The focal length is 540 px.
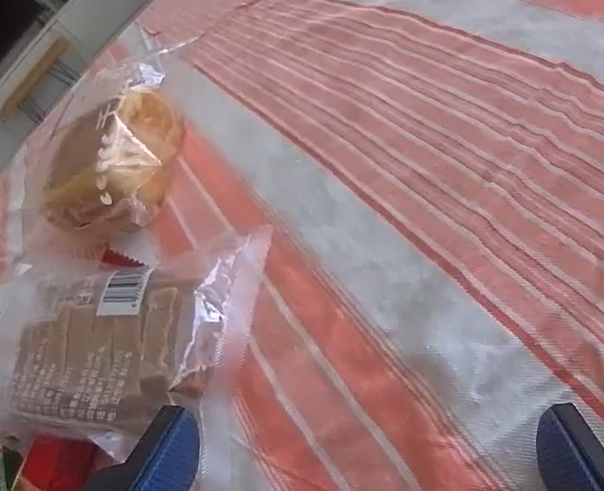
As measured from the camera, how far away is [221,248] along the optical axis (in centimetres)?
22.0

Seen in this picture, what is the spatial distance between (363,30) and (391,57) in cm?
3.8

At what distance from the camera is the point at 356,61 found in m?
0.239

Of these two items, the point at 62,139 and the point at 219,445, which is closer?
the point at 219,445

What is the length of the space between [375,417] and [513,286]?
0.052 meters

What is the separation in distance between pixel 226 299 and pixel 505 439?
11.1 centimetres

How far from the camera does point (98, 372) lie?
6.77 inches

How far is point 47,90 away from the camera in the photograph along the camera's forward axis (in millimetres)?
2467

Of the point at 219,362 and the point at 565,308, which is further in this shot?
the point at 219,362

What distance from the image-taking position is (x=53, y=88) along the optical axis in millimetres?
2479

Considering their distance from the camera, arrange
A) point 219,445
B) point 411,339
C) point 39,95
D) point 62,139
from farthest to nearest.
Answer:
point 39,95
point 62,139
point 219,445
point 411,339

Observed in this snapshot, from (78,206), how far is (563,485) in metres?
0.240

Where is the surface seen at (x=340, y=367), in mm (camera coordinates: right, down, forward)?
(11, 36, 155)

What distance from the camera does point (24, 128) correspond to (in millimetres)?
2504

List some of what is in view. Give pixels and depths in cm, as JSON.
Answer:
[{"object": "biscuit bag", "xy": [108, 349], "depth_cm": 17.6}]

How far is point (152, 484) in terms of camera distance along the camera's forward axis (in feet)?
0.301

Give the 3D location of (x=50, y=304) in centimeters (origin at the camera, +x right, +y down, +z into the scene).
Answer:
(-10.3, 2.3, 20.0)

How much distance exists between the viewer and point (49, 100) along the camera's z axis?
2.493 metres
